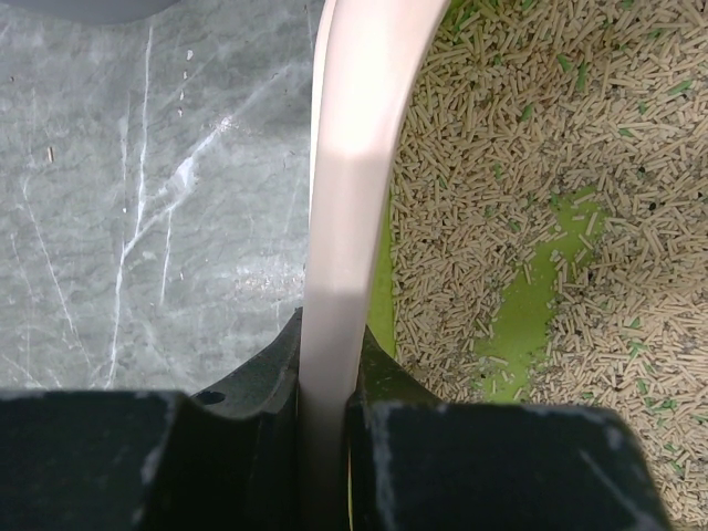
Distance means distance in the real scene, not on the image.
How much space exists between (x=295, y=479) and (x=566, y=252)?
0.153 meters

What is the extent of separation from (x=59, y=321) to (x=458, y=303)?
25.5 cm

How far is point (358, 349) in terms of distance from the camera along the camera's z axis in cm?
8.2

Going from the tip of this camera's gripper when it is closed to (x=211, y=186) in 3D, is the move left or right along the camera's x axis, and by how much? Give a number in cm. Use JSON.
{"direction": "left", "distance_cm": 7.1}

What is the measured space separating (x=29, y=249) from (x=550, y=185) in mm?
304

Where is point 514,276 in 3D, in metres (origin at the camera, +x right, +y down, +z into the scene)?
(0.074, 0.004, 0.197)

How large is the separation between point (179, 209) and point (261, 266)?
56mm

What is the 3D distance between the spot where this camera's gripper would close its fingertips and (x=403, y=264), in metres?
0.063

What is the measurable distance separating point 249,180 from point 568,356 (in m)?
0.181

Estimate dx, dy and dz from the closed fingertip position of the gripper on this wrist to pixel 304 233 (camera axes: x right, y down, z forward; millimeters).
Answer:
(-19, -36, 82)

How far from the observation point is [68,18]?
228 millimetres

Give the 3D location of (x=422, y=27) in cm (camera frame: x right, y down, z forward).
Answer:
(1.0, -3.4, 6.0)

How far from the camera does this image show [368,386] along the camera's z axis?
0.083 metres

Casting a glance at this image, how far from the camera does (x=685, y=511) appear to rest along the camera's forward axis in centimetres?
21.4

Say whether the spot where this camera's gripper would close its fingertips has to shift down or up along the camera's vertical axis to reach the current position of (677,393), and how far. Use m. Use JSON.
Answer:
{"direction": "down", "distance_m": 0.040}

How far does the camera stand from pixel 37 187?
25.9 cm

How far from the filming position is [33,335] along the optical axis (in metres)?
0.290

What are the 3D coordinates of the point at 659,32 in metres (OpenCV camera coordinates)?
(0.117, -0.090, 0.164)

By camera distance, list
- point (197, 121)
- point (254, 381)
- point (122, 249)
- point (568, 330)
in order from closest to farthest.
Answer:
point (254, 381)
point (568, 330)
point (197, 121)
point (122, 249)

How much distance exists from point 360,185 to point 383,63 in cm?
1.8

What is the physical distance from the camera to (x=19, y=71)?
242mm

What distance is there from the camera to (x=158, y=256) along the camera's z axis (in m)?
0.253

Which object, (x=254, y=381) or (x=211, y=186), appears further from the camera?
(x=211, y=186)

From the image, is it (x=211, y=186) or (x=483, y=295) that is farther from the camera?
(x=211, y=186)

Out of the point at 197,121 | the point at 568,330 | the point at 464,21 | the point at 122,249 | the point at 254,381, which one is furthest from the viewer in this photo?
the point at 122,249

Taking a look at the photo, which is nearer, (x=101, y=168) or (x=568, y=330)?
(x=568, y=330)

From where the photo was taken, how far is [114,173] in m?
0.246
